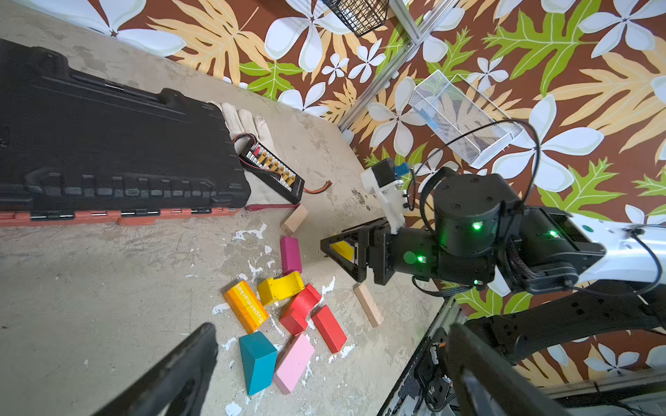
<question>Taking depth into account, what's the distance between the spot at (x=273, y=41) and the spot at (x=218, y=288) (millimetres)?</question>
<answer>Best guess: 570mm.</answer>
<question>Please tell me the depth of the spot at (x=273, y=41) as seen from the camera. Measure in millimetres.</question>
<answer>About 589mm from the camera.</answer>
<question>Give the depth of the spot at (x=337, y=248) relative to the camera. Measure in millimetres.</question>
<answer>About 337mm.</answer>
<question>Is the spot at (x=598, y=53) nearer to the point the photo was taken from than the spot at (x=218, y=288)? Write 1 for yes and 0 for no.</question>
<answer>0</answer>
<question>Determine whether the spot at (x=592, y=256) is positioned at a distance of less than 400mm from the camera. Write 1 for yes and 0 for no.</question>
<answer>1</answer>
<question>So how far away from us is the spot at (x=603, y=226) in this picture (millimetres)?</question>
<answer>Approximately 258mm.</answer>
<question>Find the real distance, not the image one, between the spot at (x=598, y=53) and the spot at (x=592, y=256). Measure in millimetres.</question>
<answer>It's about 619mm.</answer>
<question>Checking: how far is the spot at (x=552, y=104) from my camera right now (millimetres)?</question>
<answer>I'd say 599mm.</answer>
